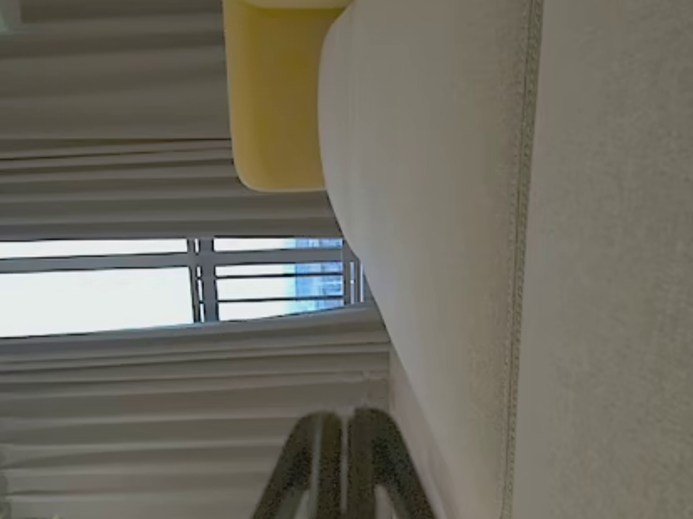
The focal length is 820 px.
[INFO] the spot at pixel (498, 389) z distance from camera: 61.5 cm
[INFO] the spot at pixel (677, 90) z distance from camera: 23.9 cm
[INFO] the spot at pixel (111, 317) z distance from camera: 409.0 cm
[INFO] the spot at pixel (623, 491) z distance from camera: 26.3 cm
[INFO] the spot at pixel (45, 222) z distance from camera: 382.9 cm
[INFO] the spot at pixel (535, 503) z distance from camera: 36.4 cm
